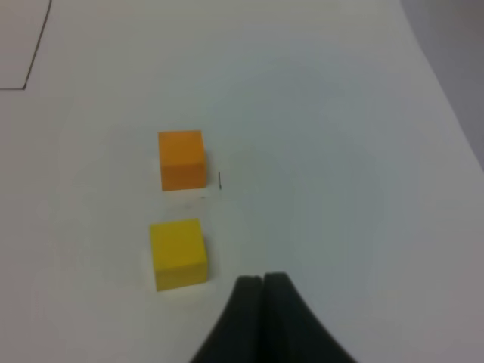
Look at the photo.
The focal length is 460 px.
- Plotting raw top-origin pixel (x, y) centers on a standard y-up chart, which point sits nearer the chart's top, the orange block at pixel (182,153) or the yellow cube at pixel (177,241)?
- The yellow cube
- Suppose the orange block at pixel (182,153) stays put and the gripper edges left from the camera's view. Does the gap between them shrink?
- Yes
